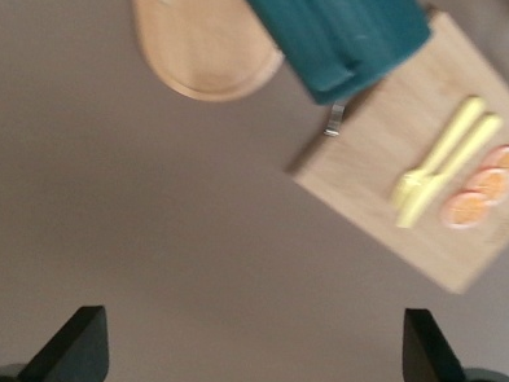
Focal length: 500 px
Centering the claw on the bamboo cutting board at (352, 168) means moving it 3.3 inches to the right and 0.1 inches up.
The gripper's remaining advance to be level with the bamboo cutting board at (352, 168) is 15.9 inches.
